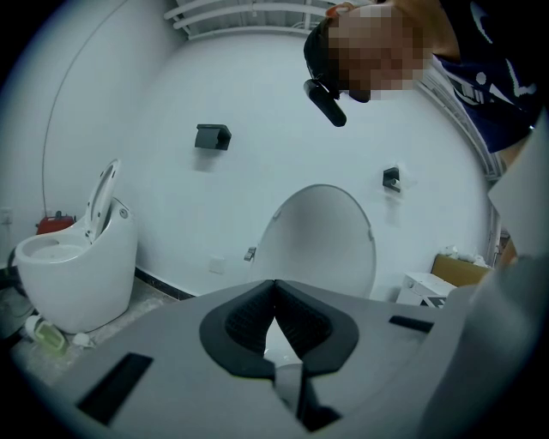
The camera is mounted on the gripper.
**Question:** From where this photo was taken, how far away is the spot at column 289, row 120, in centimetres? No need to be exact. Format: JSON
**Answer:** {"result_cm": 70}

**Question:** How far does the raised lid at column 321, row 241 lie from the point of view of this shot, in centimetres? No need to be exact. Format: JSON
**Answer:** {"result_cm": 38}

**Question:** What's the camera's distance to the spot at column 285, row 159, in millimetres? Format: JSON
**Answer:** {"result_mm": 709}

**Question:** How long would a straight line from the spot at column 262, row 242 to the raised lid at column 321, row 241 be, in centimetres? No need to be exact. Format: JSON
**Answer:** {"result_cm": 18}

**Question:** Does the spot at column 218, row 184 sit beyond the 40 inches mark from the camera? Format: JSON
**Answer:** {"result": false}

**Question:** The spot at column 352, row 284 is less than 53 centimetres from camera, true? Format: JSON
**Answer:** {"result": true}

